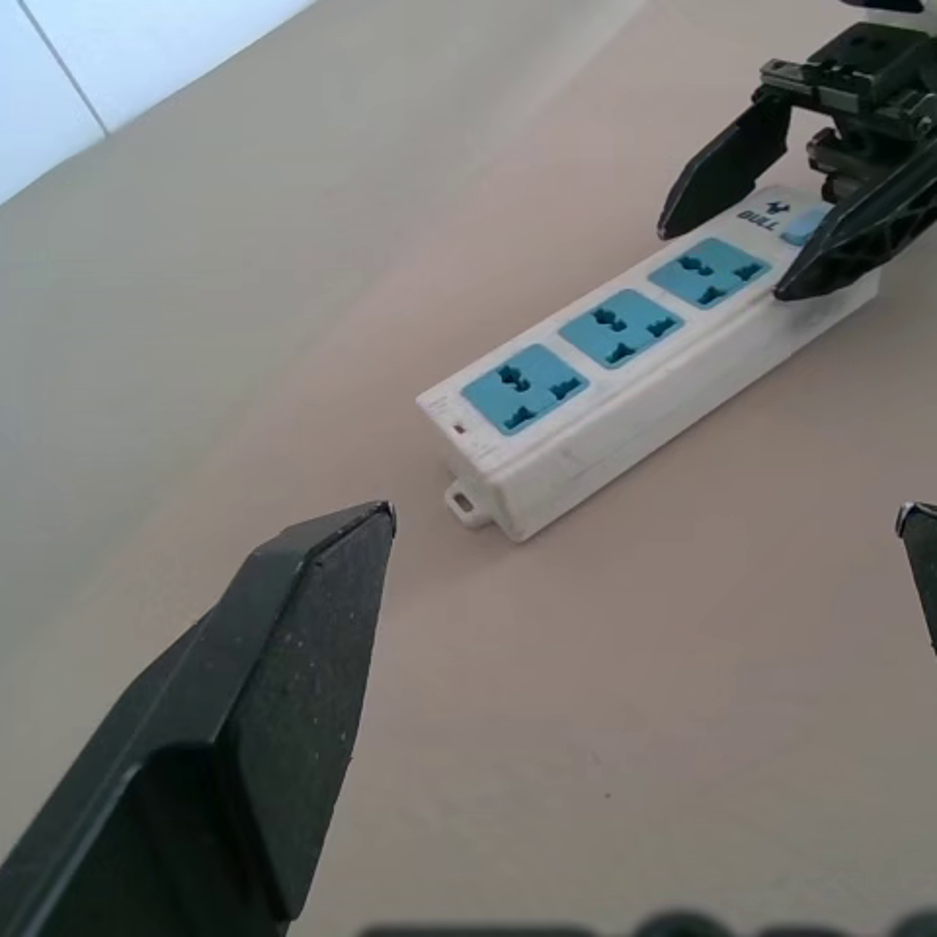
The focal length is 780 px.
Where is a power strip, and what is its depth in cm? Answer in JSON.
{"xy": [547, 418], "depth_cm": 26.3}
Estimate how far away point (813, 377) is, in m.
0.30
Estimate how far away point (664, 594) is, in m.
0.26
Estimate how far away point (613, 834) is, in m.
0.21
